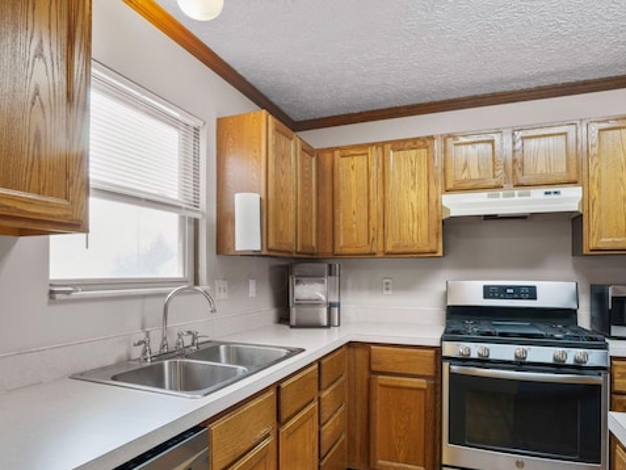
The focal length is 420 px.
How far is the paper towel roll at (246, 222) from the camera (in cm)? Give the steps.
Endpoints: (247, 192), (248, 251)
Actual span ≈ 31.1 cm
Apparent span = √((248 − 247)² + (251 − 192)²) = 59 px
Depth = focal length × actual span / apparent span = 420 × 31.1 / 59 = 221.4 cm
